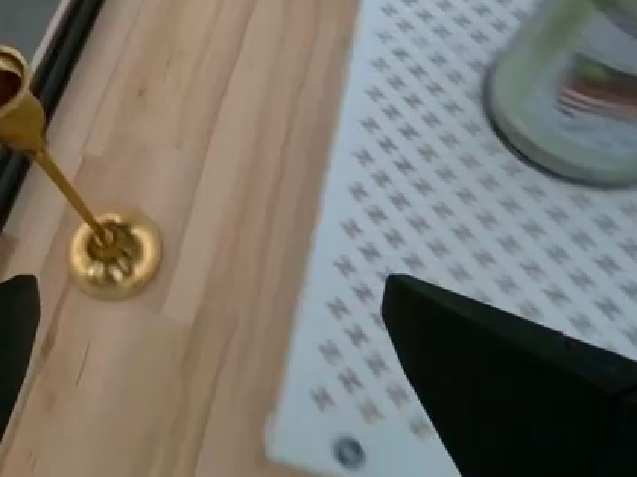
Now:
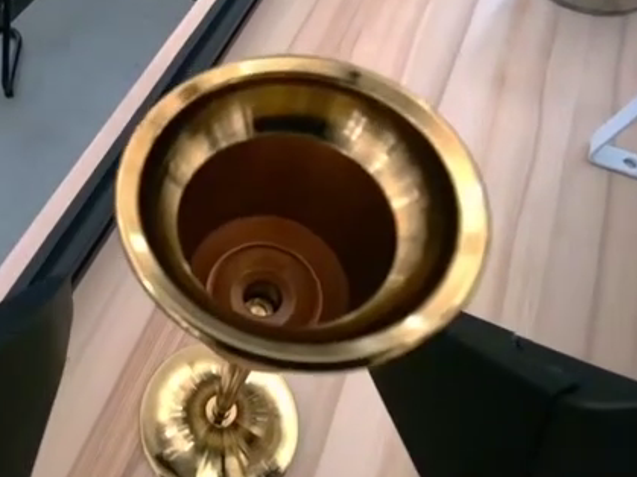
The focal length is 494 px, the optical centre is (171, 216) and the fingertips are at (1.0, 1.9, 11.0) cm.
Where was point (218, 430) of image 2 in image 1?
[106, 247]
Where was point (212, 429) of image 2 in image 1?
[103, 248]
